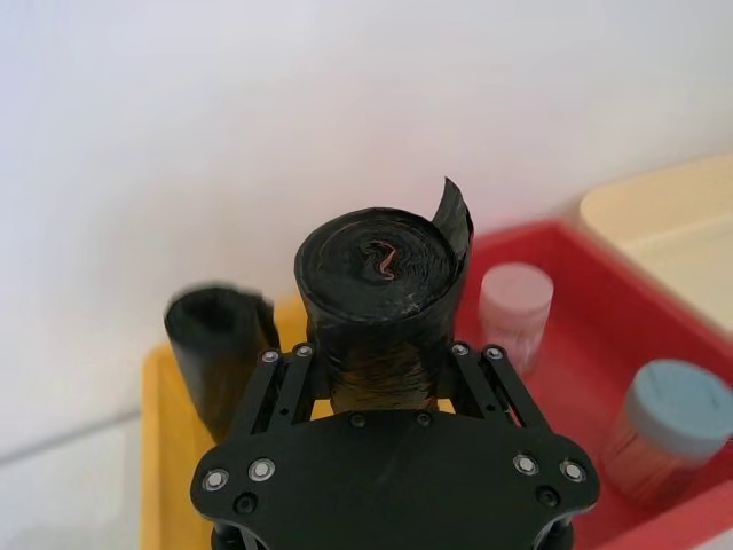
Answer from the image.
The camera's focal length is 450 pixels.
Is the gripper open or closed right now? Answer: Closed around a black roll
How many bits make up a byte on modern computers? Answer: Eight bits
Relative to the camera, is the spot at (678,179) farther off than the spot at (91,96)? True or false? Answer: true
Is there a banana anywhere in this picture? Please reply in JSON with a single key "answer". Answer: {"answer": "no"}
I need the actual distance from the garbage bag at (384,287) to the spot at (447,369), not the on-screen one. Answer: Around 4.4 centimeters, point to point.
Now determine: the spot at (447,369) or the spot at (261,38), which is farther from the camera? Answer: The spot at (261,38), by depth.
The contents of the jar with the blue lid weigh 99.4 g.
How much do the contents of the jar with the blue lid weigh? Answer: The contents of the jar with the blue lid weigh 99.4 g.
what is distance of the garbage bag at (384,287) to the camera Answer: Roughly 13.4 centimeters from the viewpoint.
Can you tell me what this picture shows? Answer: A black gripper holds a roll of thin black plastic above a yellow bin, with another black roll in the bin and a red bin beside it holding two small lidded jars.
